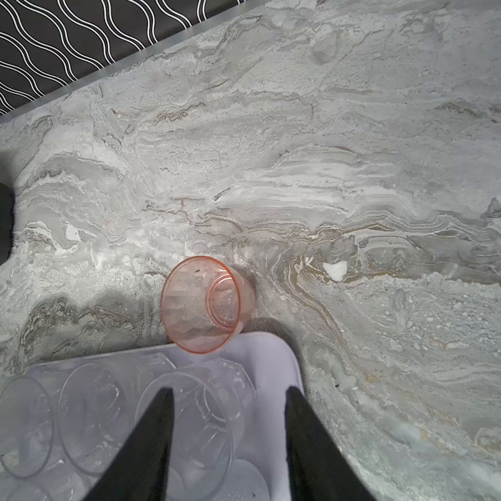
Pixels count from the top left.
How far would my fingertips travel in a straight line to get to the tray at x=262, y=352? Report lengths in centimeters. Tell me briefly.

About 19.0 cm.

